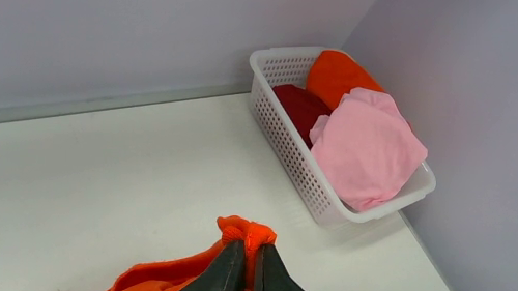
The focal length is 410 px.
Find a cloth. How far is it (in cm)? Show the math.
Location: (368, 152)
Edge pixels: (338, 106), (396, 194)
Apparent size = √((396 - 338)² + (194 - 106)²) = 105 px
Physical size ≈ 18.4 cm
Depth = focal length · physical size / apparent size = 410 · 18.4 / 105 = 71.8 cm
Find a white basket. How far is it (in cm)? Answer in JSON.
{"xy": [276, 66], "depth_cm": 74.3}
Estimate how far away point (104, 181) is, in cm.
56.9
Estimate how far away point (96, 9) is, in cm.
51.2
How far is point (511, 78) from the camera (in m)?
0.652
